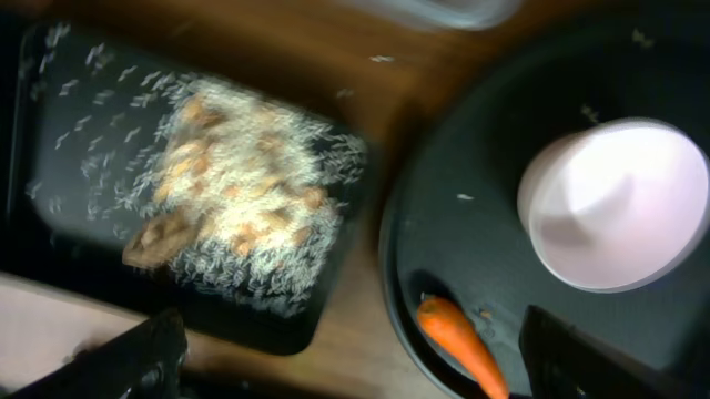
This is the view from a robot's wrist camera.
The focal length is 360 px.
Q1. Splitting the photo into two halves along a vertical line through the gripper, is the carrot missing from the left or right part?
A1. left

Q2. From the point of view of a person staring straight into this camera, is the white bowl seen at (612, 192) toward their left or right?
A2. left

